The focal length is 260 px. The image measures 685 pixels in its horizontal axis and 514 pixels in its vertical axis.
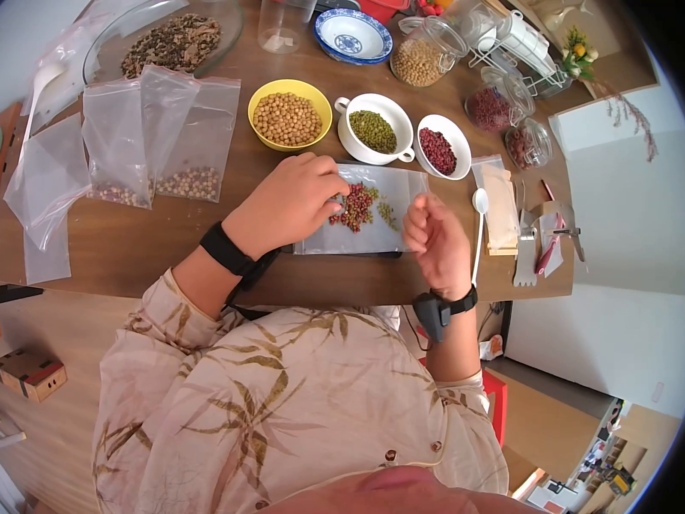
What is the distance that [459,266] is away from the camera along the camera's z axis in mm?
322

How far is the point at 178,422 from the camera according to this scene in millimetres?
156

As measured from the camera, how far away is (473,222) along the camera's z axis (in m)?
0.487

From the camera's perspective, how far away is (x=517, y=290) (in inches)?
21.48

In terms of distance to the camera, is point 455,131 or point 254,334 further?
point 455,131

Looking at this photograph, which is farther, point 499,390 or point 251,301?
point 499,390

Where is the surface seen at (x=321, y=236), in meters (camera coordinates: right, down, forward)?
(-0.029, -0.029, 0.365)

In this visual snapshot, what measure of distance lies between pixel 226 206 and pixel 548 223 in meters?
0.778

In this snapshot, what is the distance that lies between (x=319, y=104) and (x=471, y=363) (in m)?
0.470

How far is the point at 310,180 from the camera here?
0.292 metres

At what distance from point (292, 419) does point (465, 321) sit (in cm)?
26.8

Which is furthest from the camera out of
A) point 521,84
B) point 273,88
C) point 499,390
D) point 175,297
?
point 499,390

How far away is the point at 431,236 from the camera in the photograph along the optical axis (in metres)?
0.361

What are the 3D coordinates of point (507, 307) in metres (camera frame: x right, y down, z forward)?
(1.085, 0.312, 1.449)

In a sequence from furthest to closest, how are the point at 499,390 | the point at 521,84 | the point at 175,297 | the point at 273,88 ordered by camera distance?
the point at 499,390 > the point at 521,84 > the point at 273,88 > the point at 175,297

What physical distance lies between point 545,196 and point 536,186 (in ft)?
0.215

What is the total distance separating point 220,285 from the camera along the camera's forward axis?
0.898 ft

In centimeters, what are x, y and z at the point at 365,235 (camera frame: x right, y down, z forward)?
(3.4, -3.1, 38.9)

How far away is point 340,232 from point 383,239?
0.235 feet

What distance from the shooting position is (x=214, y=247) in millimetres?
255

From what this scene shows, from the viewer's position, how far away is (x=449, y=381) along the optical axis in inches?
14.21

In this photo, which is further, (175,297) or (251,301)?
(251,301)

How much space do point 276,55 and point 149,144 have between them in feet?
0.967
